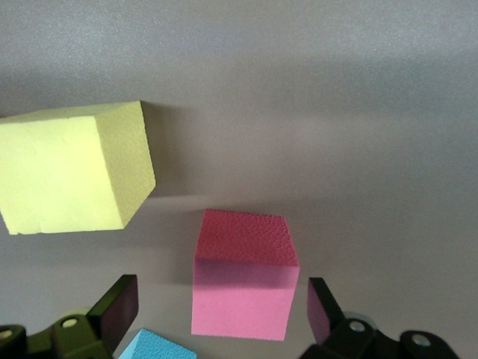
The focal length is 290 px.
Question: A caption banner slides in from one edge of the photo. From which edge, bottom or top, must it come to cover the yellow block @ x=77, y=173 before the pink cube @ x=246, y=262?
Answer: top

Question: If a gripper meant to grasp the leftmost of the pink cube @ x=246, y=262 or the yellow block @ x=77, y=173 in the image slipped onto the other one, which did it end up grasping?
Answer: the pink cube

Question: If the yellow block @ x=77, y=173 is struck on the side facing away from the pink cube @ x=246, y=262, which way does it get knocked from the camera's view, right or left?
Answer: right

